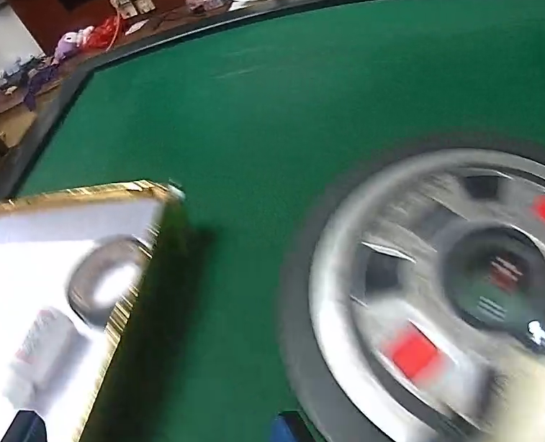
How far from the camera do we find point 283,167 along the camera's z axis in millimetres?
309

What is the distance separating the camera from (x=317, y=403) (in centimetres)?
18.8

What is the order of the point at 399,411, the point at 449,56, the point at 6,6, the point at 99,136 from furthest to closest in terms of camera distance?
the point at 6,6 > the point at 99,136 > the point at 449,56 > the point at 399,411

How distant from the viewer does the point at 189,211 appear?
0.304m

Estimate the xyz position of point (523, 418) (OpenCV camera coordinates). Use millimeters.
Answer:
(115, 75, 159)

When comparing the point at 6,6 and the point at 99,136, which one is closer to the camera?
the point at 99,136

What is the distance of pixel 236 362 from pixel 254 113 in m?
0.222

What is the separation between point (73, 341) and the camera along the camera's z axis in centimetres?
23.4

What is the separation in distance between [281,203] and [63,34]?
7.706ft

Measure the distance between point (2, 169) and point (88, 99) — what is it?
0.450 feet

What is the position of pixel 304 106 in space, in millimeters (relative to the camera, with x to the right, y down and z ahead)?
(29, -92, 354)

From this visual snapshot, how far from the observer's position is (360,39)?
1.364 ft

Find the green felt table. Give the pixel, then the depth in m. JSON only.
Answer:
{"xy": [380, 103], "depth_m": 0.332}

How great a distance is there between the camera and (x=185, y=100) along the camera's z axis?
42.0 cm

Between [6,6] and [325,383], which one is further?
[6,6]

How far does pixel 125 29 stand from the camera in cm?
202.9

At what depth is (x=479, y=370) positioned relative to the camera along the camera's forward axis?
179 millimetres

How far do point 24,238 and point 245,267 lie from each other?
189 mm
